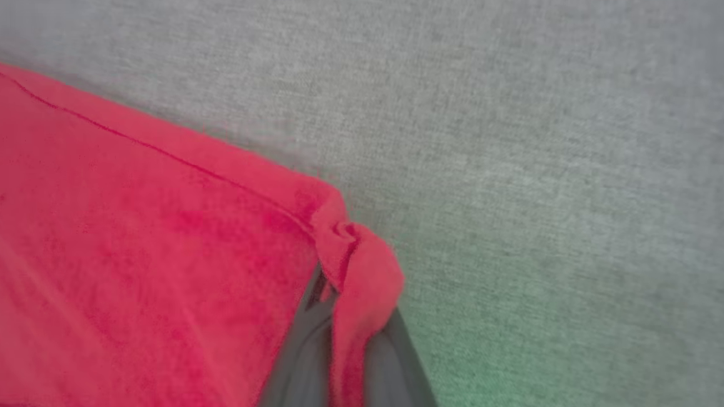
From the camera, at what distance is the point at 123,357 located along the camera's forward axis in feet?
0.393

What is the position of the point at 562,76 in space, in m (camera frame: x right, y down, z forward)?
(0.071, -0.045, 0.127)

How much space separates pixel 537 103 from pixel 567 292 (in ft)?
0.210

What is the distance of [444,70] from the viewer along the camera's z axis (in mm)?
130

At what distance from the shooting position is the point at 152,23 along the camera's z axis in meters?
0.143

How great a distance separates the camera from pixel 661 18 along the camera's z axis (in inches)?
5.07

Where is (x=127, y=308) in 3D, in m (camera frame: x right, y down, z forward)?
(-0.084, 0.038, 0.122)

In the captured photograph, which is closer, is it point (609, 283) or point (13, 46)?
point (609, 283)

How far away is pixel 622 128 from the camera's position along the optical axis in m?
0.123

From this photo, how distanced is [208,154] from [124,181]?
3.6 cm

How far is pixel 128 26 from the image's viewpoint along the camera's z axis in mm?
144

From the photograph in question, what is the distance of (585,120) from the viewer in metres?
0.124

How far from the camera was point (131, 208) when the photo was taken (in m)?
0.126

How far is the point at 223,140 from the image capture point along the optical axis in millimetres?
132

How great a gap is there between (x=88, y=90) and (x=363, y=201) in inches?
5.05

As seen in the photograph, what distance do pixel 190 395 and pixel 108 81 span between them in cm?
12.9

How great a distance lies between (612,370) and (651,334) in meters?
0.017

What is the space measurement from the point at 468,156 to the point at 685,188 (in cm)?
7.0

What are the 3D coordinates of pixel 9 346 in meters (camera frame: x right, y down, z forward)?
(-0.133, 0.055, 0.122)
